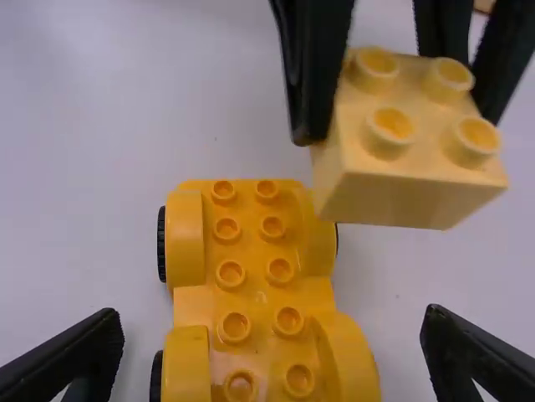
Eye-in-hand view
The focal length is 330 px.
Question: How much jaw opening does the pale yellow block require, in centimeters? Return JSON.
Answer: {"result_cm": 3.1}

